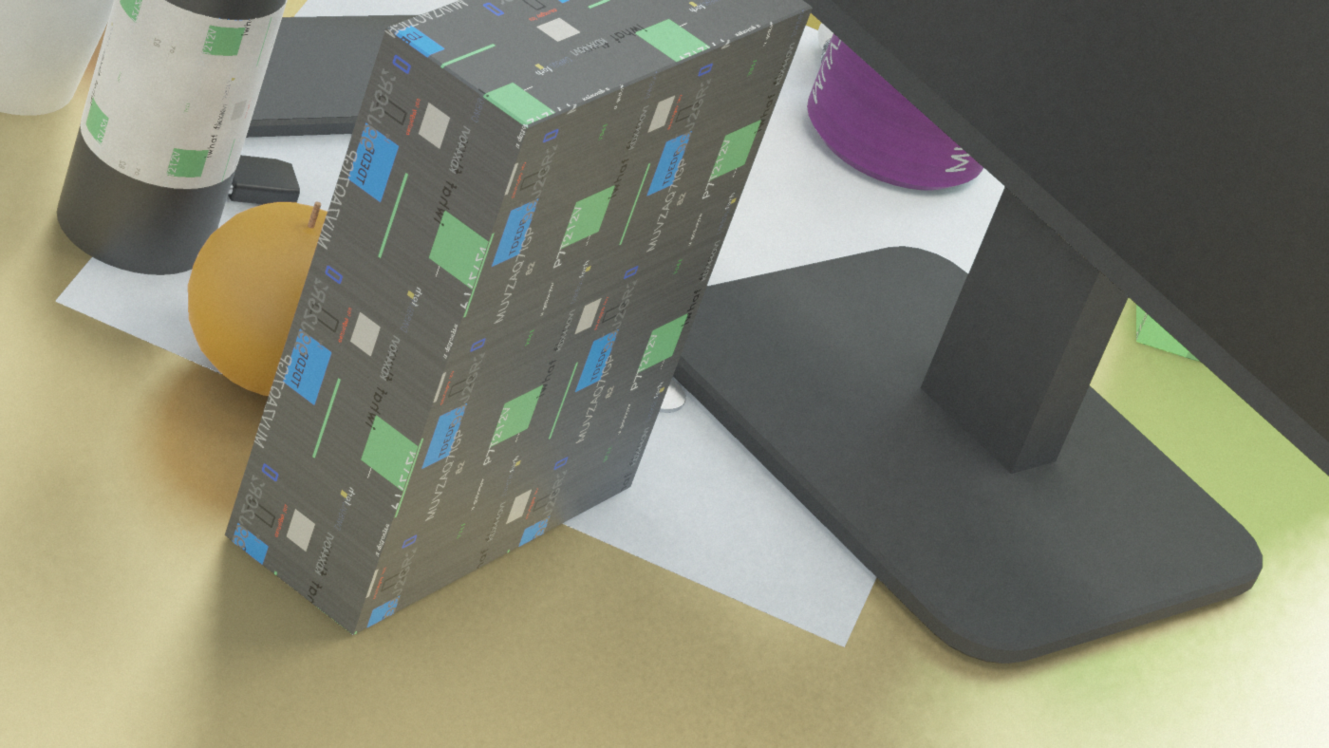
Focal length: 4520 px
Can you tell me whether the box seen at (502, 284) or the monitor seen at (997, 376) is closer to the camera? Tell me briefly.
Should be the box.
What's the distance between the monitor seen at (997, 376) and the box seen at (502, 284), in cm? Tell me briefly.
About 31 cm.
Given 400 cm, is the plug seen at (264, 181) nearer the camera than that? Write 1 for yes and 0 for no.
1
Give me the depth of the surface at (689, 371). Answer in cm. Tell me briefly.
The surface at (689, 371) sits about 173 cm away.
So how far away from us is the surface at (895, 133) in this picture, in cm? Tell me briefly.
Roughly 188 cm.
